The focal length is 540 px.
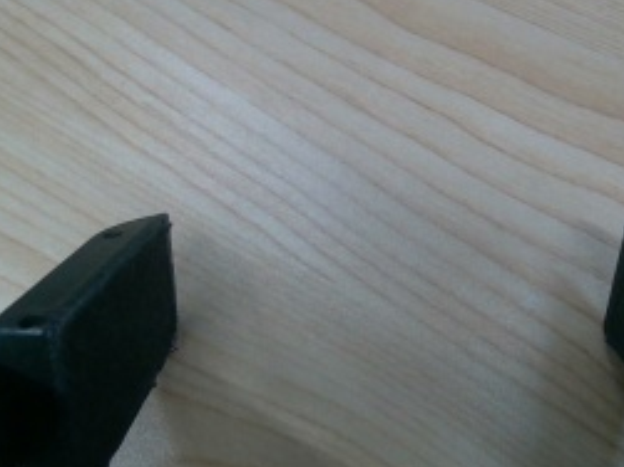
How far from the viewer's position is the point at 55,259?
11.2 centimetres

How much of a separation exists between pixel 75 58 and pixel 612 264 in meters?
0.133

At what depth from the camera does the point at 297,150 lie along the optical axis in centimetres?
12.1

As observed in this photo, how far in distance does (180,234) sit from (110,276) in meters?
0.042

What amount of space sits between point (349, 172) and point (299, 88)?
0.087ft

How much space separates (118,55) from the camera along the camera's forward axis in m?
0.136

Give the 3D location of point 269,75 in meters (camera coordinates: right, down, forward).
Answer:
(-0.010, -0.038, 0.131)

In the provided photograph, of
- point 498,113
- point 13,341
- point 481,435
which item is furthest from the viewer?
point 498,113

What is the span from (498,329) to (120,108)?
0.320ft

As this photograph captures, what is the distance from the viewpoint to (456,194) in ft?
0.374

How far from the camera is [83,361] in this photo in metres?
0.066

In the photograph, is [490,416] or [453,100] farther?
[453,100]

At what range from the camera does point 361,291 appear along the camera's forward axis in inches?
4.16

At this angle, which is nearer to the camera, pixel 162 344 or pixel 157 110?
pixel 162 344

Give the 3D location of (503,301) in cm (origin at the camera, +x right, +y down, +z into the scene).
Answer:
(3.7, 1.3, 10.3)

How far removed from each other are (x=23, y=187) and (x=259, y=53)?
0.062 meters

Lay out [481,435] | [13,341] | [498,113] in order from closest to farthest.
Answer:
[13,341]
[481,435]
[498,113]

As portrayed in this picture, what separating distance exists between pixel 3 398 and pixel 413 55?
111mm

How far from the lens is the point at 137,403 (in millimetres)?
80

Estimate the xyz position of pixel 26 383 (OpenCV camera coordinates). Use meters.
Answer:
(-0.032, 0.017, 0.063)

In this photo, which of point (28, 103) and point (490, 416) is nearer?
point (490, 416)

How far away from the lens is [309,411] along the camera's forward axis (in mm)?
97

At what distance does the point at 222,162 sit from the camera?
0.395 ft
